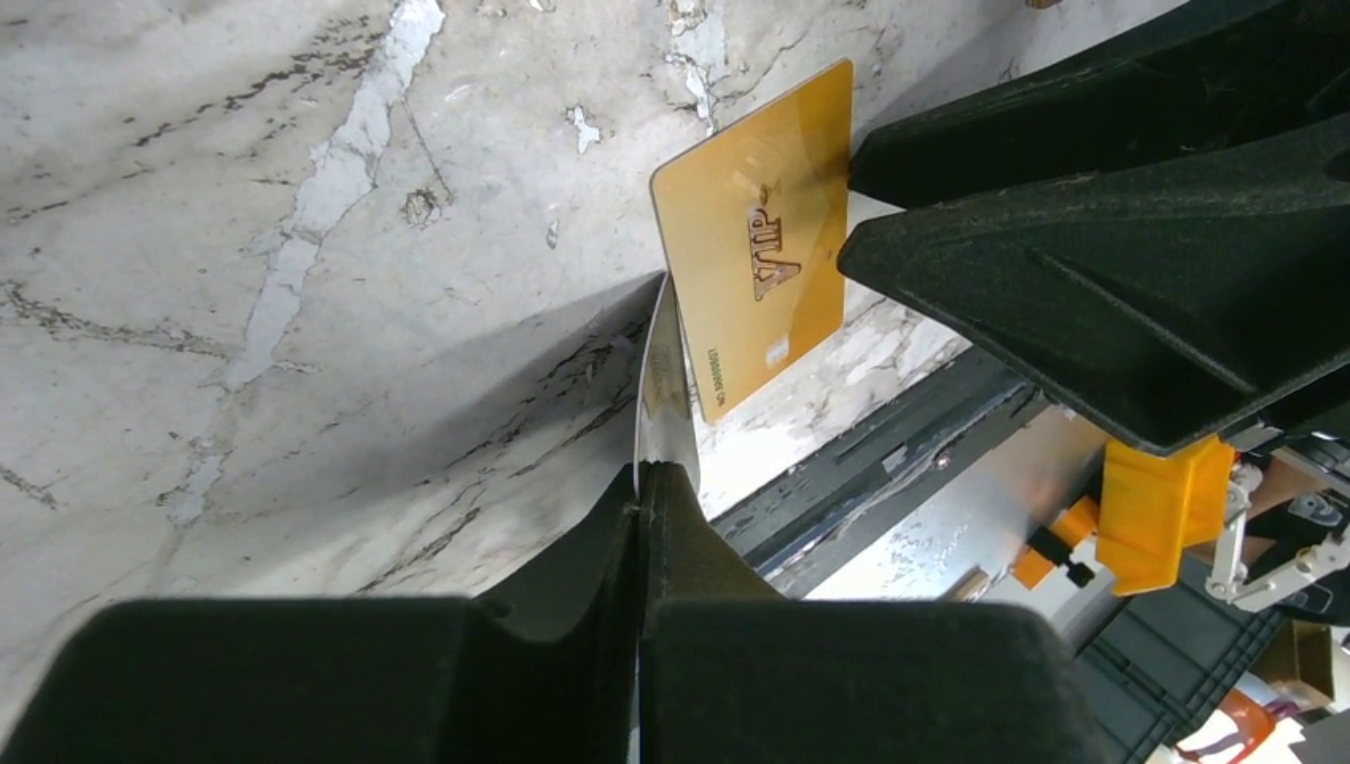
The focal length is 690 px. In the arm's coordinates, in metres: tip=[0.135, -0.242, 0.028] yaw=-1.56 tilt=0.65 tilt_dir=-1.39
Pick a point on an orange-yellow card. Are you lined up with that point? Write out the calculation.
Orange-yellow card: pixel (752, 190)
Spot straight below the gripper: (590, 414)
Gap right in the image ≈ 0.045 m
Gap up in the image ≈ 0.044 m
Image right, in the arm's axes = (cos(yaw), sin(yaw)) = (cos(-1.56), sin(-1.56)) = (0.011, -1.000)
Image up, in the arm's axes = (-sin(yaw), cos(yaw)) = (1.000, 0.011)
Move = gap right * image right + gap up * image up = 0.045 * (0.011, -1.000) + 0.044 * (1.000, 0.011) = (0.044, -0.045) m
Goal = tip + move = (0.135, -0.242) + (0.044, -0.045) = (0.179, -0.287) m
Distance to move = sqrt(0.044^2 + (-0.045)^2) = 0.063 m
Lined up (within 0.02 m)? 0.063 >= 0.02, so no
